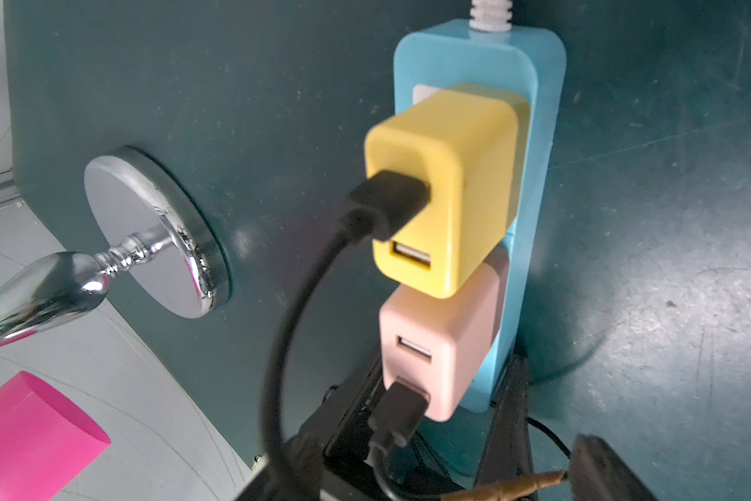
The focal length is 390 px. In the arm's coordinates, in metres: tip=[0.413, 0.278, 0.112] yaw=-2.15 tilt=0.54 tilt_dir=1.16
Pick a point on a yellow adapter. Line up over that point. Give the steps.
Yellow adapter: at (453, 142)
Where the gripper would land: (550, 258)
Error right in the image ≈ -0.015 m
Error up in the image ≈ 0.062 m
Image right, in the arm's axes = (cos(yaw), sin(yaw)) = (cos(-2.15), sin(-2.15)) = (-0.547, -0.837)
Image up, in the arm's axes = (-sin(yaw), cos(yaw)) = (0.837, -0.547)
Move = error right * image right + error up * image up = -0.015 * (-0.547, -0.837) + 0.062 * (0.837, -0.547) = (0.060, -0.021) m
New position = tip + move = (0.413, 0.278) + (0.060, -0.021) = (0.473, 0.257) m
Distance to move = sqrt(0.060^2 + (-0.021)^2) = 0.064 m
Lined up already (within 0.02 m)? 0.064 >= 0.02, so no
